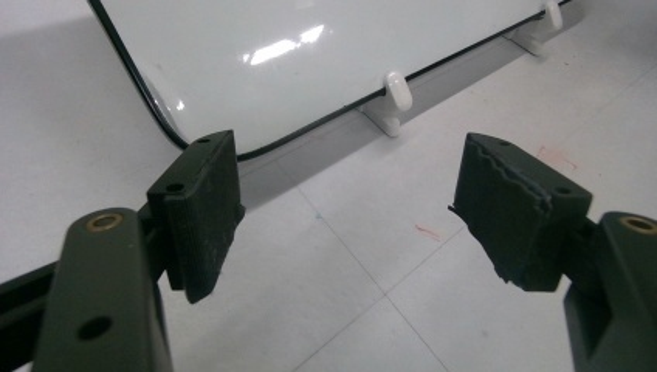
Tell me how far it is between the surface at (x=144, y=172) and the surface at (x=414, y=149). 15.3 cm.
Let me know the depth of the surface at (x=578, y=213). 7.6 cm.
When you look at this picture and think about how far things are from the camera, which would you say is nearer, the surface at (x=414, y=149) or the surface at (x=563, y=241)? The surface at (x=563, y=241).
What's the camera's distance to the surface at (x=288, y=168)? 18.8 cm.
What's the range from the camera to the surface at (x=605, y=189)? 20.9 cm.
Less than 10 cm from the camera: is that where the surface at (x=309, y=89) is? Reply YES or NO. NO.
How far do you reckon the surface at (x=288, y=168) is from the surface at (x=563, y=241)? 13.6 cm.
